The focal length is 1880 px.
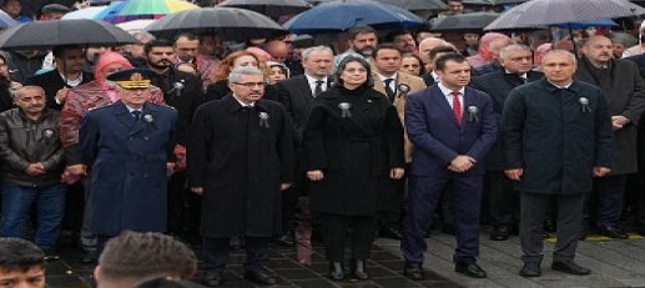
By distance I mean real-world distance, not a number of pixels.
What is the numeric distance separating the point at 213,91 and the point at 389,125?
1377mm

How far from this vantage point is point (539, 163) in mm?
12040

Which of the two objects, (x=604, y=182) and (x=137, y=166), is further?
(x=604, y=182)

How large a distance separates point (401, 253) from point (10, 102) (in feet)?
9.41

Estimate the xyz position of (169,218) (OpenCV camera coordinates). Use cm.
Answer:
(-108, 53, 1326)

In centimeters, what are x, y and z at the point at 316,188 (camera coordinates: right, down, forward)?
(-4, 28, 1182)

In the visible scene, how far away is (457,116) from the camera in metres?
12.1

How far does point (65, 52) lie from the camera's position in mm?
13031

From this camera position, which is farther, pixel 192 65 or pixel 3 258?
pixel 192 65

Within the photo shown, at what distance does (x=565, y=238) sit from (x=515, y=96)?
97 centimetres

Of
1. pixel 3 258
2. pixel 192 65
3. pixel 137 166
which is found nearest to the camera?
pixel 3 258

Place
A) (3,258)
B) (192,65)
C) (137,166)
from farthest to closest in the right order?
(192,65), (137,166), (3,258)

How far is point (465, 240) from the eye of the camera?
1200 cm

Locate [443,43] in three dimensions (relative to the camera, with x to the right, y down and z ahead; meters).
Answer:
(0.91, -0.76, 14.15)

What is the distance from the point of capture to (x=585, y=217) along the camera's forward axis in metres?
13.9

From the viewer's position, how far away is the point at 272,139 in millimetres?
11804

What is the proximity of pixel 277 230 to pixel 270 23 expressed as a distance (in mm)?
2941

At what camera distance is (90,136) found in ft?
38.6

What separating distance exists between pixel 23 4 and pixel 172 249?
58.8 ft

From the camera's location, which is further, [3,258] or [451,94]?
[451,94]

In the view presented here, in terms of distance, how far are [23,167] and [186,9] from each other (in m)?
3.16

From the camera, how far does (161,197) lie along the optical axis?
1175cm

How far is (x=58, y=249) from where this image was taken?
42.2ft
